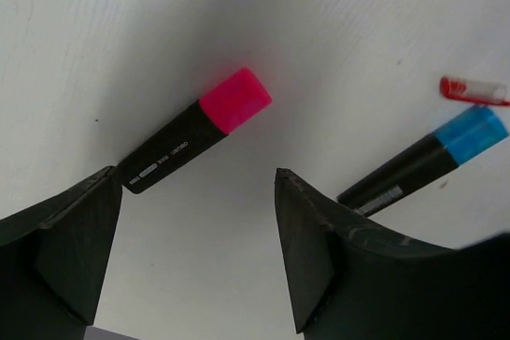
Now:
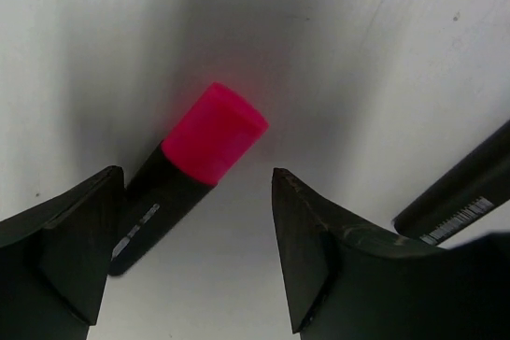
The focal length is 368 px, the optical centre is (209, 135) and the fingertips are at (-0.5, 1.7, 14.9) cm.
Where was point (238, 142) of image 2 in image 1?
[251, 108]
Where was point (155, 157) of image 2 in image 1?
[192, 108]
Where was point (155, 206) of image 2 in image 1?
[184, 143]
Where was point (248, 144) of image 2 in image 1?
[257, 110]
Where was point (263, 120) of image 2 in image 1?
[270, 97]
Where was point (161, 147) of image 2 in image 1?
[198, 102]
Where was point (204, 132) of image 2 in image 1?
[232, 96]
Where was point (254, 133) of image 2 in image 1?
[263, 104]
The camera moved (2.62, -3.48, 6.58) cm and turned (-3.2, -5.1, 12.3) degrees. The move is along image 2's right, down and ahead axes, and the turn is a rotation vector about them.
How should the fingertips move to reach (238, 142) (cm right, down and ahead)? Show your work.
In image 1: (251, 108)
Lens distortion: small
Corrected for the turn = (251, 108) rotated by (3.2, 5.1, -12.3) degrees = (276, 75)
Disparity in y = 75 - 142 = -67 px
Pixels from centre = 75 - 135 = -60 px
Depth = (focal length * move down - pixels from centre * move ahead) / disparity = (368 * (-3.48) - (-60) * 6.58) / (-67) = (-1280.64 - (-394.8)) / (-67) = -885.84 / (-67) = 13.2 cm
Right of the camera = (x - centre x) * depth / focal length = (238 - 209) * 13.2 / 368 = 1.0 cm
Down from the camera = (y - centre y) * depth / focal length = (142 - 135) * 13.2 / 368 = 0.3 cm
From the fingertips = (right, down, depth) - fingertips = (1.0, 0.3, 13.2) - (-0.5, 1.7, 14.9) = (1.5, -1.4, -1.7) cm
Would closing now pinch that exact spot? no
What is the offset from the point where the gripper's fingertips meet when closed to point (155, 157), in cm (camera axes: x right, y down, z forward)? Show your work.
In image 1: (192, 108)
Lens distortion: small
Corrected for the turn = (192, 108) rotated by (3.2, 5.1, -12.3) degrees = (217, 88)
Disparity in y = 88 - 157 = -69 px
Pixels from centre = 88 - 135 = -47 px
Depth = (focal length * move down - pixels from centre * move ahead) / disparity = (368 * (-3.48) - (-47) * 6.58) / (-69) = (-1280.64 - (-309.26)) / (-69) = -971.38 / (-69) = 14.1 cm
Right of the camera = (x - centre x) * depth / focal length = (155 - 209) * 14.1 / 368 = -2.1 cm
Down from the camera = (y - centre y) * depth / focal length = (157 - 135) * 14.1 / 368 = 0.8 cm
From the fingertips = (right, down, depth) - fingertips = (-2.1, 0.8, 14.1) - (-0.5, 1.7, 14.9) = (-1.6, -0.9, -0.8) cm
Would closing now pinch that exact spot? maybe
